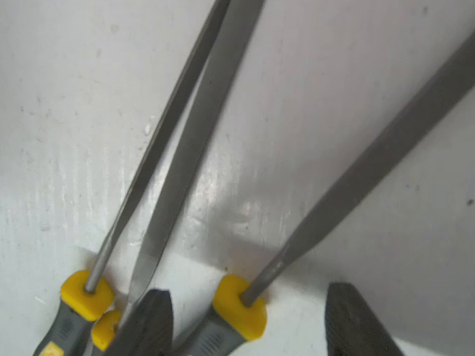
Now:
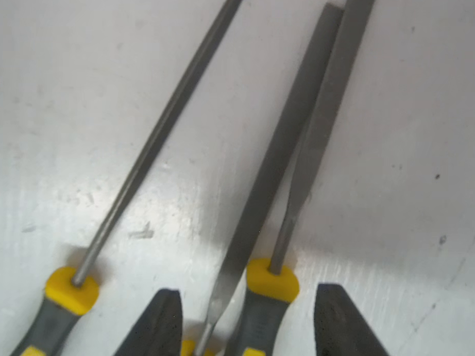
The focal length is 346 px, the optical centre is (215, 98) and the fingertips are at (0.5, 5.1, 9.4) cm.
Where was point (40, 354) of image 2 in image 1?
[59, 351]
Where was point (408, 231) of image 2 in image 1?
[435, 268]
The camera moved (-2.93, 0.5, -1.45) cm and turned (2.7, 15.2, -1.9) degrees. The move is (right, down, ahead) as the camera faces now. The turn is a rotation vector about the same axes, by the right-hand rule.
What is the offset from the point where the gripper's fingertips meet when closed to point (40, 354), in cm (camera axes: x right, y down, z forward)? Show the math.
Same point in image 1: (59, 351)
Lens distortion: small
Corrected for the turn = (59, 351) rotated by (-2.7, -15.2, 1.9) degrees = (-92, 421)
Disparity in x = -92 - 40 = -132 px
Pixels from centre = -92 - 215 = -307 px
Depth = (focal length * move right - pixels from centre * move ahead) / disparity = (346 * (-2.93) - (-307) * (-1.45)) / (-132) = (-1013.78 - 445.15) / (-132) = -1458.93 / (-132) = 11.1 cm
Right of the camera: about -5.6 cm
Down from the camera: about 7.7 cm
Offset = (right, down, depth) - fingertips = (-5.6, 7.7, 11.1) - (0.5, 5.1, 9.4) = (-6.1, 2.6, 1.7) cm
Would the fingertips close on that exact spot? no
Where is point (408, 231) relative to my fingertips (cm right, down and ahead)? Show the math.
Same point in image 1: (435, 268)
Lens distortion: small
Corrected for the turn = (435, 268) rotated by (-2.7, -15.2, 1.9) degrees = (321, 273)
Disparity in x = 321 - 408 = -87 px
Pixels from centre = 321 - 215 = 106 px
Depth = (focal length * move right - pixels from centre * move ahead) / disparity = (346 * (-2.93) - 106 * (-1.45)) / (-87) = (-1013.78 - (-153.7)) / (-87) = -860.08 / (-87) = 9.9 cm
Right of the camera: about 5.5 cm
Down from the camera: about 3.5 cm
Offset = (right, down, depth) - fingertips = (5.5, 3.5, 9.9) - (0.5, 5.1, 9.4) = (5.0, -1.6, 0.5) cm
Would the fingertips close on that exact spot? maybe
